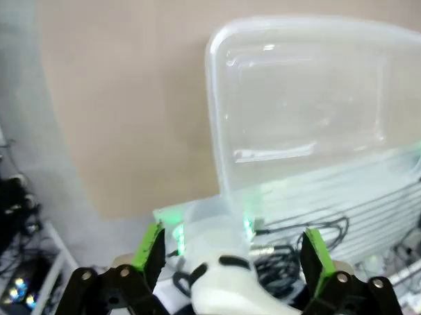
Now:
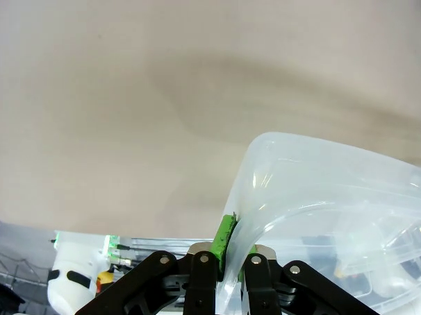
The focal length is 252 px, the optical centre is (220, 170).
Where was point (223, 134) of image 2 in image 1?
[365, 24]
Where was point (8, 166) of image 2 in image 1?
[145, 103]
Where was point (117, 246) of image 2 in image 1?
[255, 232]
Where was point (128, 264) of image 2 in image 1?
[269, 252]
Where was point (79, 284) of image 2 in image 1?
[238, 266]
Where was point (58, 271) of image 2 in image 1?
[203, 266]
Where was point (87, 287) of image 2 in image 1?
[248, 268]
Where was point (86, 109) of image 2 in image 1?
[258, 8]
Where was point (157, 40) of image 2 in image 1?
out of view
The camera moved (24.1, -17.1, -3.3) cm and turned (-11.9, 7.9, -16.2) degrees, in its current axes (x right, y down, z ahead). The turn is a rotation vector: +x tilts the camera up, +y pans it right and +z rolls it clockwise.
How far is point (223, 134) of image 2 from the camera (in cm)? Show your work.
Same point in image 1: (365, 24)
Lens distortion: too large to triangulate
Depth by eye ≈ 31.4 cm
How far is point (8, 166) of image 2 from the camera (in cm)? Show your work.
Same point in image 1: (145, 103)
Lens distortion: too large to triangulate
Depth by eye ≈ 30.5 cm
